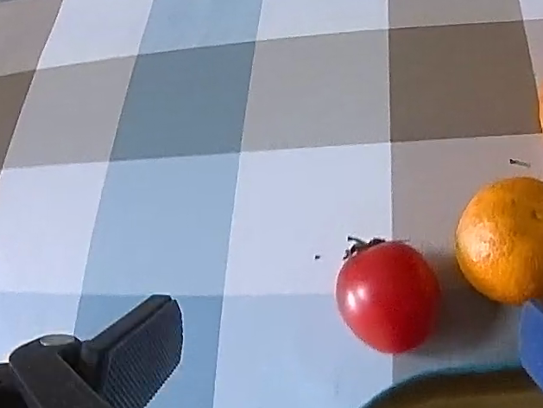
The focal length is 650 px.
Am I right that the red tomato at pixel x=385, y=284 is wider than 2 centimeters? yes
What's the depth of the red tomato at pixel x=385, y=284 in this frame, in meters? approximately 0.201 meters
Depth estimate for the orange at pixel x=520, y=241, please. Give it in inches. approximately 7.8 inches
